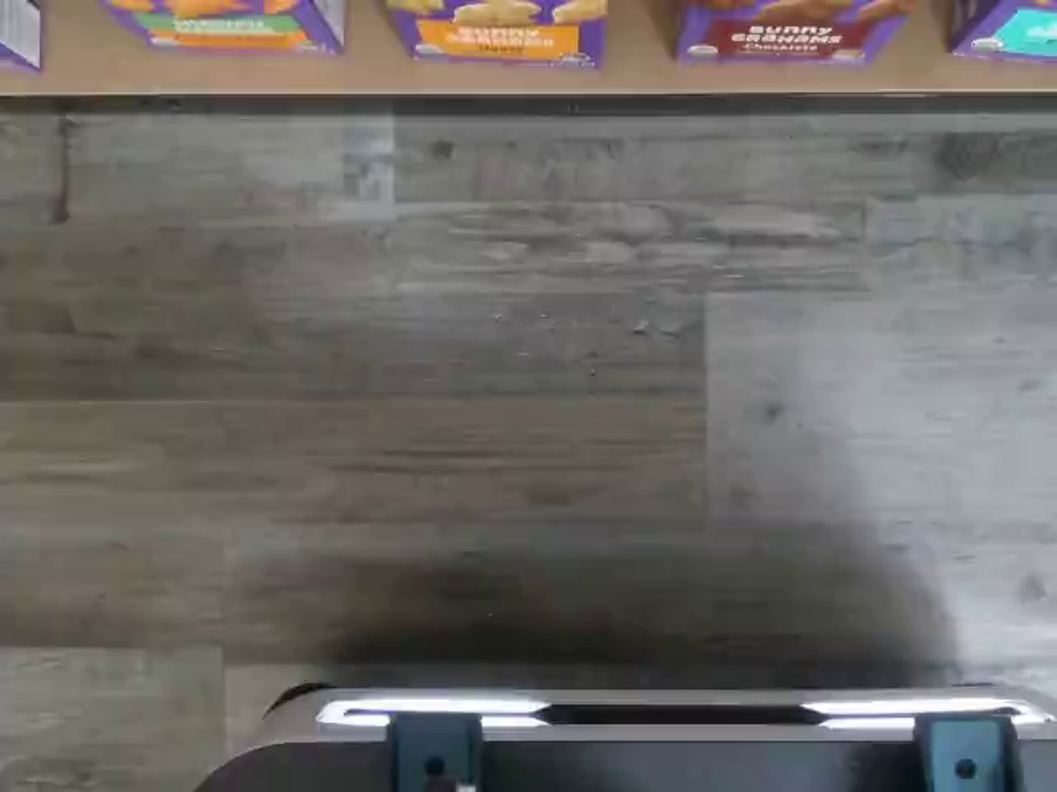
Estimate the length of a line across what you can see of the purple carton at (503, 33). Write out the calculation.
Physical span ≈ 13.8 cm
Edge pixels: (398, 33), (603, 33)
Span in pixels = 603 − 398 = 205 px
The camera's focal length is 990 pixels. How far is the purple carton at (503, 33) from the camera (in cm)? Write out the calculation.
Depth = focal length × physical span / span in pixels = 990 × 13.8 / 205 = 66.6 cm
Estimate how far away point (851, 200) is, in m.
0.786
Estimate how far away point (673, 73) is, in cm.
72.2
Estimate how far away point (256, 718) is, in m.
0.796
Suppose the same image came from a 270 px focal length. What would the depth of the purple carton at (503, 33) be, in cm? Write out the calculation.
Depth = focal length × physical span / span in pixels = 270 × 13.8 / 205 = 18.2 cm
